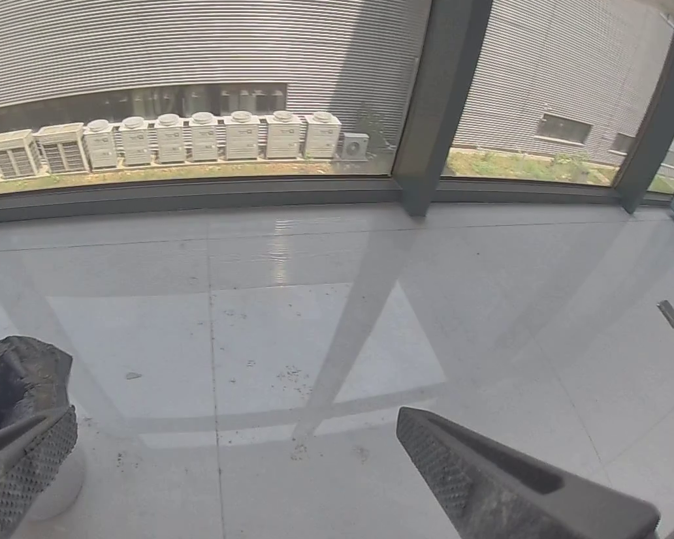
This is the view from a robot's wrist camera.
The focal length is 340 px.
The camera sees the surface at [360, 447] at a depth of 58.3 centimetres.
In this photo, of the surface at [82, 337] and the surface at [221, 12], the more distant one is the surface at [221, 12].
Of the surface at [498, 385] and the surface at [514, 2], the one farther from the camera is the surface at [514, 2].
The range from the camera to the surface at [265, 516] is 46.4 centimetres.
The surface at [299, 83] sits 88.5 centimetres from the camera.
